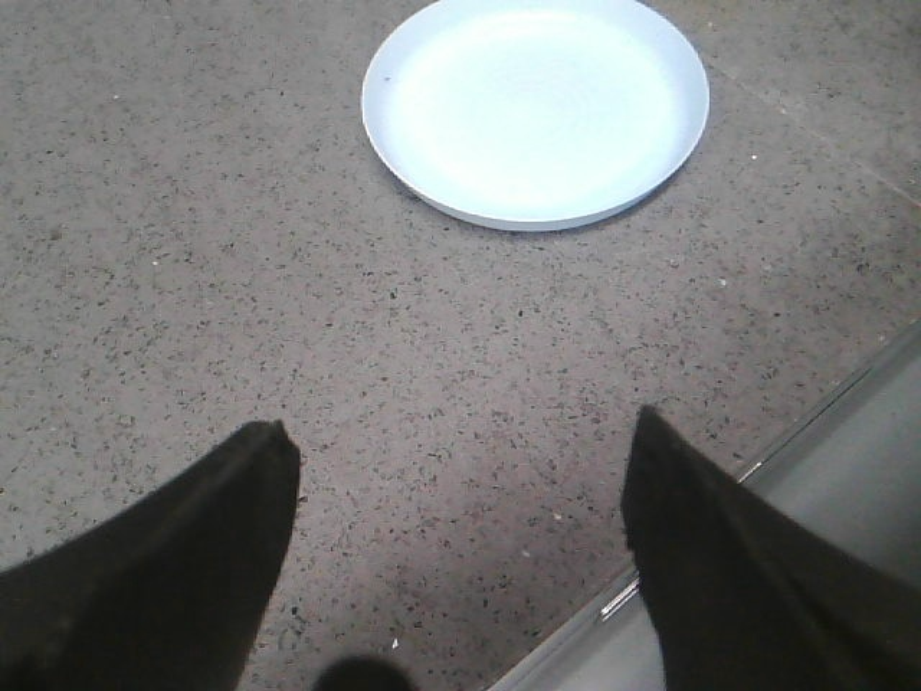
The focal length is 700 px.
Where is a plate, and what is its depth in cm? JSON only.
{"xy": [523, 114], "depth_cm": 39.0}
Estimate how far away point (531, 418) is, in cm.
30.0
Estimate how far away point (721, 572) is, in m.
0.086
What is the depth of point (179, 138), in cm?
39.9
